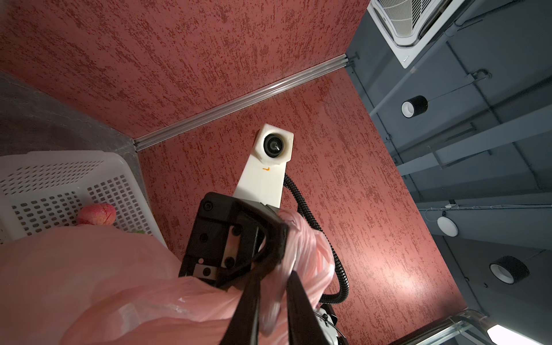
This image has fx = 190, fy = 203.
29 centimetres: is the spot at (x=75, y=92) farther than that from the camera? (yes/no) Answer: yes
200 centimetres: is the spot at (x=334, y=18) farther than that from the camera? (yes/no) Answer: no
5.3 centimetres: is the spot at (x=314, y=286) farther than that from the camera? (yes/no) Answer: yes
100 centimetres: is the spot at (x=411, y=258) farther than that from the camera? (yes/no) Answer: no
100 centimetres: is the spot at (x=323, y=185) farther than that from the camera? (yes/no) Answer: no
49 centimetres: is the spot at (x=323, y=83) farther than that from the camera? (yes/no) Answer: yes
